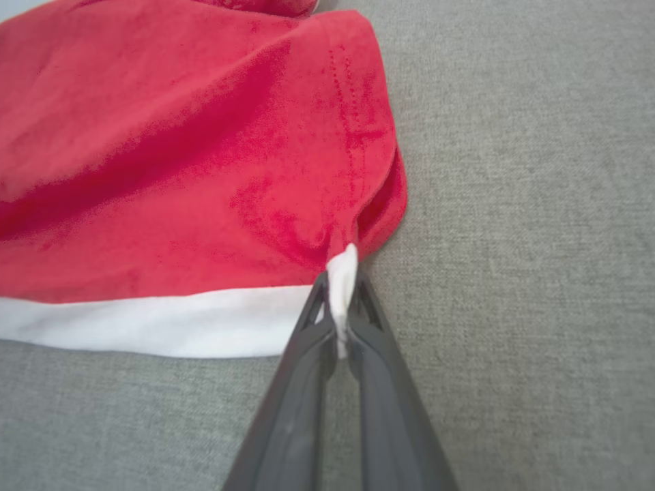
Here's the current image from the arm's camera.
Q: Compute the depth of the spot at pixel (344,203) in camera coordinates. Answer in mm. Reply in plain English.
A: From the viewpoint of this photo, the spot at pixel (344,203) is 110 mm away.
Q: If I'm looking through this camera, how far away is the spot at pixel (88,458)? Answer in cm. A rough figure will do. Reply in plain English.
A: Relative to the camera, the spot at pixel (88,458) sits at a depth of 10 cm.
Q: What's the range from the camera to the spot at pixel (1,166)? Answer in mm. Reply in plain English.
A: The spot at pixel (1,166) is at a depth of 134 mm.
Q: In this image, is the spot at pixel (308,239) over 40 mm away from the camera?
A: Yes.
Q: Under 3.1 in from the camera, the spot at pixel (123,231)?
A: No.
